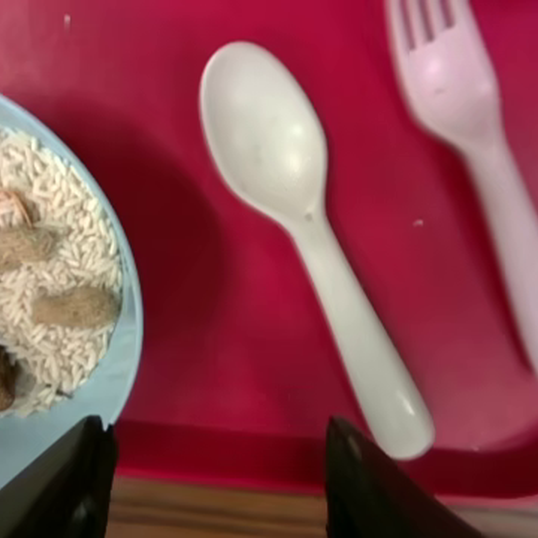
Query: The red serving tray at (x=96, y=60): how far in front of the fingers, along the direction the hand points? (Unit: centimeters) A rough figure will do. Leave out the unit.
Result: 9
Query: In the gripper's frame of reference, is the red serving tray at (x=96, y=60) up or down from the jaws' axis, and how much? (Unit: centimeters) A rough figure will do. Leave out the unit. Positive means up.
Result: 7
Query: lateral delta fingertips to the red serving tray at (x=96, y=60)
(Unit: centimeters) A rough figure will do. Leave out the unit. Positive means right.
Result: -4
